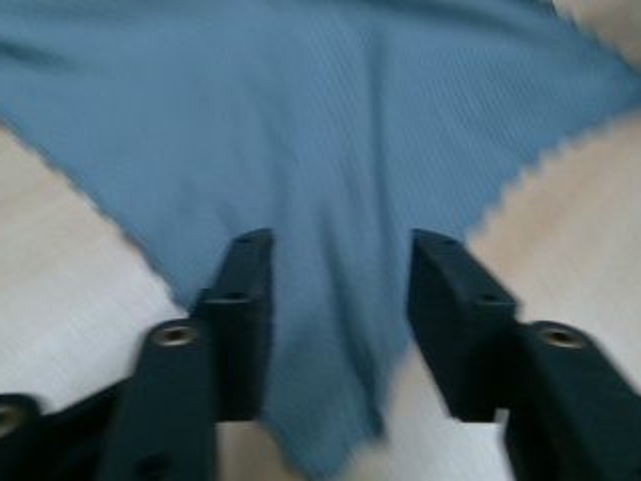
Could you estimate how far the cloth at pixel [337, 301] is from the camera? (in cm) Return JSON.
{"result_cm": 13.0}

Estimate, in the real 3D scene, the distance from the cloth at pixel [337, 301] to the spot at [275, 407]. (in cm) Return JSON.
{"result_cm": 3.5}

How far from the camera would you say the spot at [353, 285] is? (in cm) Return JSON.
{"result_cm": 13.3}

How much further from the lens than the spot at [275, 407] is the spot at [121, 201]? (in cm) Return JSON.
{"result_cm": 2.3}

How far apart are the spot at [121, 201] and the spot at [353, 285] in real space, point to point? (in cm) Return JSON.
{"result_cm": 7.9}

Checking: how far is the spot at [599, 259] from my camera right now? (in cm) Return JSON.
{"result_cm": 15.2}

Depth-wise, the spot at [277, 431] or the spot at [405, 143]: which comes first? Return JSON.
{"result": "spot at [277, 431]"}

